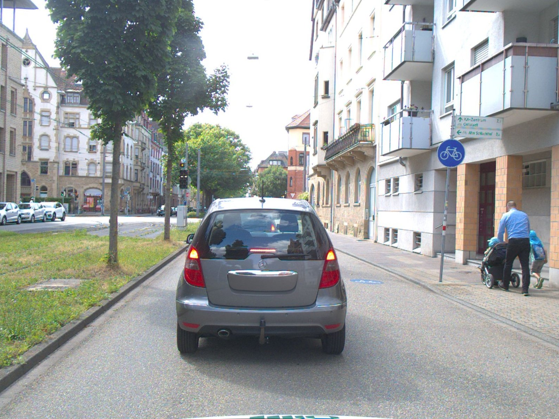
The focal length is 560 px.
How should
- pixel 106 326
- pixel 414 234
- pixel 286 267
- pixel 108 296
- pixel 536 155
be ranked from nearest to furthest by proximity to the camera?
pixel 286 267
pixel 106 326
pixel 108 296
pixel 536 155
pixel 414 234

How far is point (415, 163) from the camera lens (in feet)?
70.0

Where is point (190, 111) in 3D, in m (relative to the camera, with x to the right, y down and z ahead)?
(-3.27, -3.44, 20.67)

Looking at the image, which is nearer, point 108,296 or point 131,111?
point 108,296

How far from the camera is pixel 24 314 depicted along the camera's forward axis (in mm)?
6271

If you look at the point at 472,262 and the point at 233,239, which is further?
the point at 472,262

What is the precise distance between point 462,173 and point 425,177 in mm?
3286

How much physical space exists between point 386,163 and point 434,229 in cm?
703

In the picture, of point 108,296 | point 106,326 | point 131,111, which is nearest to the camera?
point 106,326

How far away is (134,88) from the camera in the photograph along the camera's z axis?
12055 millimetres

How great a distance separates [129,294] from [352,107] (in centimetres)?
2601

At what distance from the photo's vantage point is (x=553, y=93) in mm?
11616

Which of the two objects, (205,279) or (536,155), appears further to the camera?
(536,155)

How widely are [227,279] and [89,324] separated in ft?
8.70

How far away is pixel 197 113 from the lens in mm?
20586

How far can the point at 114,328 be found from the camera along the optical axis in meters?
6.93

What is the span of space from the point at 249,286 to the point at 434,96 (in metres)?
15.5

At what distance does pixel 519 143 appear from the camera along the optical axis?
13.5m

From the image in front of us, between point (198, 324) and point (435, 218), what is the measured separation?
1503 cm

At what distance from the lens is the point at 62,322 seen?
6768 mm

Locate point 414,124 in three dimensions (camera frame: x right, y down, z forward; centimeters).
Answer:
(461, -277, 1935)

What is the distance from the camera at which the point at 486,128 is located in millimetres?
12290

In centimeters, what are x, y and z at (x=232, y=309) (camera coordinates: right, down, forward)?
(-45, 91, 536)
